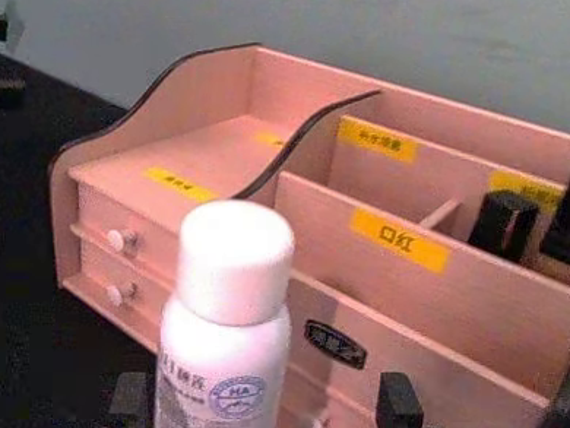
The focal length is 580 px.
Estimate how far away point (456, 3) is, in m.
0.413
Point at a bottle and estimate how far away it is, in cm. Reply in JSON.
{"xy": [218, 357], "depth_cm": 17.4}
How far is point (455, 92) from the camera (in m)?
0.434
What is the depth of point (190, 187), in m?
0.333
